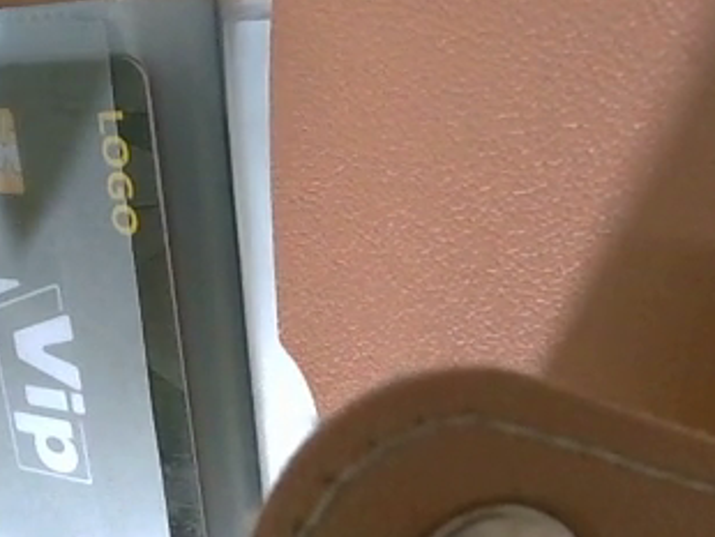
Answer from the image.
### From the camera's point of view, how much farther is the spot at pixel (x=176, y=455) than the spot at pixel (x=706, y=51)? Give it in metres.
0.049

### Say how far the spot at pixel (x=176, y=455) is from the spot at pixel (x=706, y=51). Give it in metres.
0.081

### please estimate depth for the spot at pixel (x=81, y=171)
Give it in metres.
0.112

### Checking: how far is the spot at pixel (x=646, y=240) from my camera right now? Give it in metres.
0.073

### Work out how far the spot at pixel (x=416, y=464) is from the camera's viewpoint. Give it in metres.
0.045

